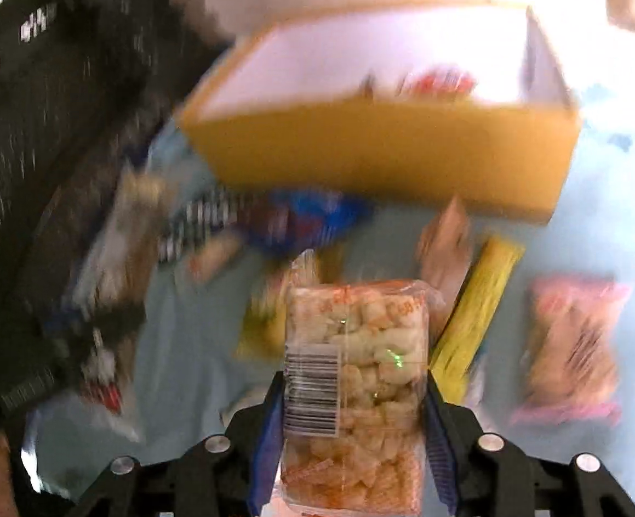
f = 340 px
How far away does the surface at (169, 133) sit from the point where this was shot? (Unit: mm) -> 438 mm
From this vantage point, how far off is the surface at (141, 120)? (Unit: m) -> 0.452 m
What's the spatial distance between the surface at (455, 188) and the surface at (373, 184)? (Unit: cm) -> 6.4 cm
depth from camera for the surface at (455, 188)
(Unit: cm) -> 23.1 cm
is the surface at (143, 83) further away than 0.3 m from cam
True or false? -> True
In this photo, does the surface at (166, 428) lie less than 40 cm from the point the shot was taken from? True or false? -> True
